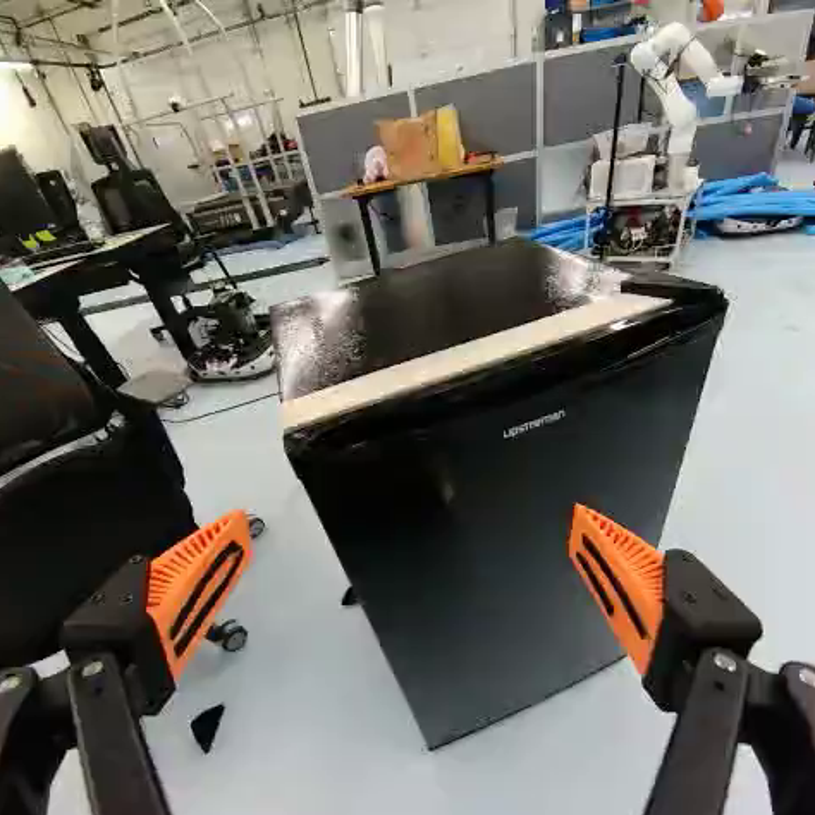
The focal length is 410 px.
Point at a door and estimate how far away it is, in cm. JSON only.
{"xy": [533, 535], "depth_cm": 51.5}
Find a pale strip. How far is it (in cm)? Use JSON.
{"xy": [471, 365], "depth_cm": 39.8}
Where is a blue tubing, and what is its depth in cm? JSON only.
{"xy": [808, 207], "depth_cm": 255.4}
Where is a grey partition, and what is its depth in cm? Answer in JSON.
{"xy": [588, 107], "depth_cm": 270.3}
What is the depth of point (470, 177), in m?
2.903
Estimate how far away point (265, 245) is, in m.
5.762
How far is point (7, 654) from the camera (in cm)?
67.5
